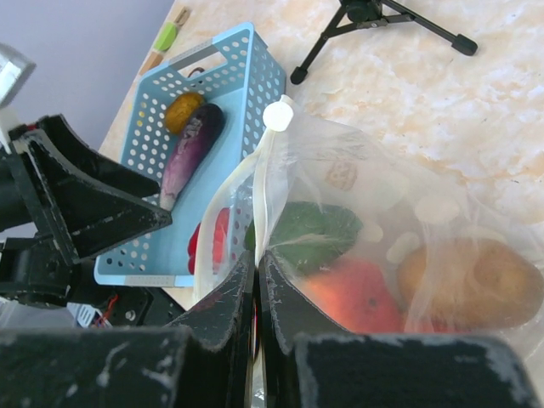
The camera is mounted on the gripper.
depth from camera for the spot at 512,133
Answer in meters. 0.301
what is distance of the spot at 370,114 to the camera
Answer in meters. 0.384
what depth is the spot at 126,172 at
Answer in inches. 14.7
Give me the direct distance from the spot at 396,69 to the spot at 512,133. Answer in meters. 0.135
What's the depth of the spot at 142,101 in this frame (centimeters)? 51.8
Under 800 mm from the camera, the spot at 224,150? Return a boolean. true
